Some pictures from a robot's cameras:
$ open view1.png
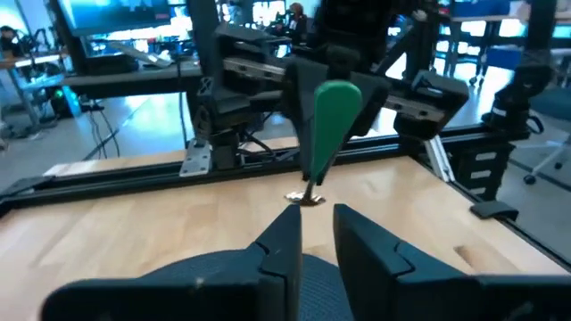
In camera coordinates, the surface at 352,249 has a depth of 0.081 meters.
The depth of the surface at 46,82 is 3.701 meters.
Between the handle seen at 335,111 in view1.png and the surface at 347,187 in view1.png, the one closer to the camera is the handle seen at 335,111 in view1.png.
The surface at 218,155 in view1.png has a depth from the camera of 0.523 meters.
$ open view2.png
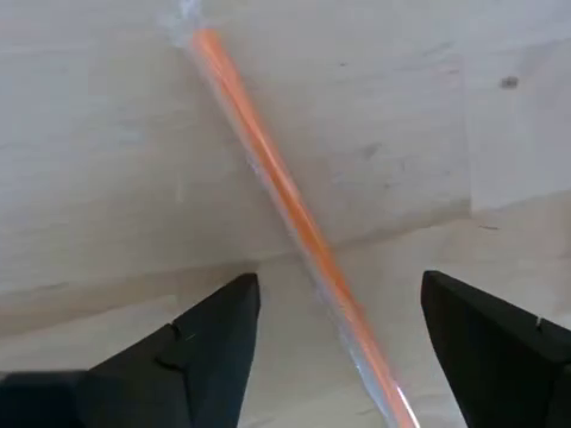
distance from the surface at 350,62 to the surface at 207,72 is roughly 0.036 meters
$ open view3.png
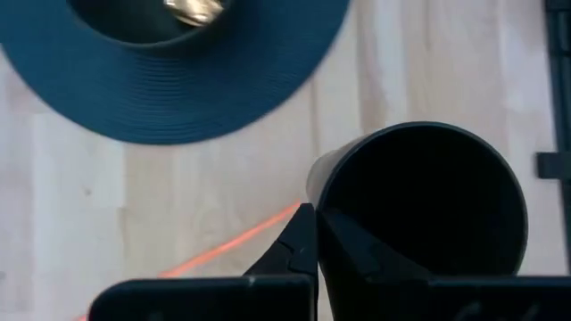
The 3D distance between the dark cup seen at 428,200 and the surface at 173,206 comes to 0.225 meters.
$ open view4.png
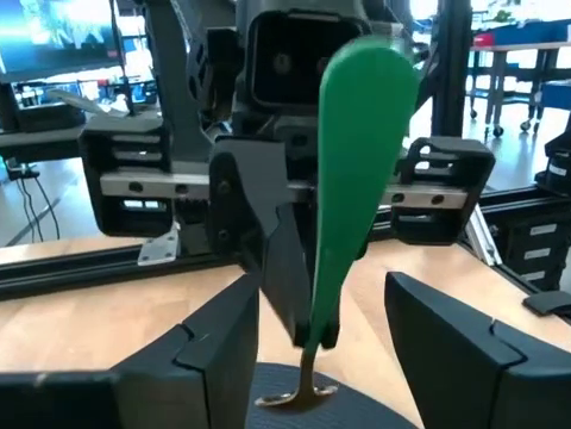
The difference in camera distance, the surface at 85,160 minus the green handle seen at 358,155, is 0.091 meters.
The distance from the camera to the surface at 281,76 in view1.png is 0.216 meters.
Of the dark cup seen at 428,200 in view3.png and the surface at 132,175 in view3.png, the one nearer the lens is the dark cup seen at 428,200 in view3.png.
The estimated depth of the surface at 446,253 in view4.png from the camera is 0.518 meters.
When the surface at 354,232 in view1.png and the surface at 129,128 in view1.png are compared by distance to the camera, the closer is the surface at 354,232 in view1.png.
